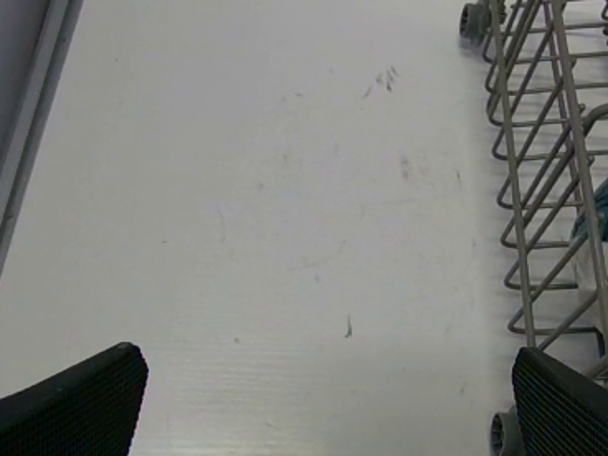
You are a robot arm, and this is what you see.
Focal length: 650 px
- is the camera less than 21 centimeters away from point (152, 397)
- No
- In the actual world, point (152, 397) is how far from point (268, 33)? I need it in cm. No need to be exact. Tell me briefly.
- About 31 centimeters, straight-line.
- Estimate the distance from the camera to point (337, 103). I need it in cm. No need to be exact. Tell me briefly.
- 50 centimeters.
- If I'm looking through this camera, how far away is point (220, 0)? I need it in cm. No need to be exact. Answer in a sentence.
- The camera is 56 centimeters from point (220, 0).
- Along the viewing direction, how far away is point (412, 285)? I need it in cm. No need to be exact. Tell me briefly.
- 42 centimeters or so.
- How far would I have to move to get from point (220, 0) to point (337, 103) in a straight line? I need it in cm. No need to be exact. Tell me briefly.
- Somewhere around 14 centimeters.
- Depth reading at point (111, 243)? I need it in cm. No need to be exact. Tell me briefly.
- 43 centimeters from the camera.
